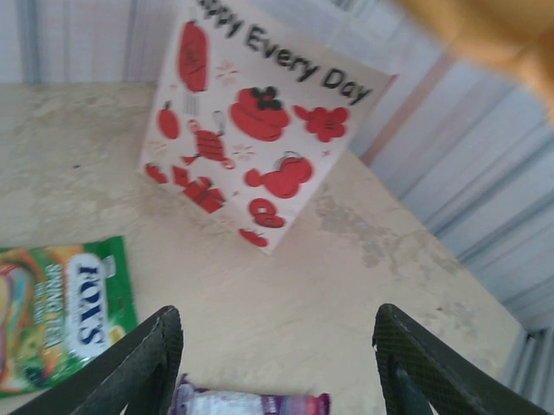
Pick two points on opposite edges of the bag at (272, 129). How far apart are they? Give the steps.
Physical size ≈ 19.8 cm
Edges: (165, 61), (332, 167)
Apparent size = √((332 - 165)² + (167 - 61)²) = 198 px
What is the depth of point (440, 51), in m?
0.62
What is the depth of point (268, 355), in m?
0.36
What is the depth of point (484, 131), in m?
0.61
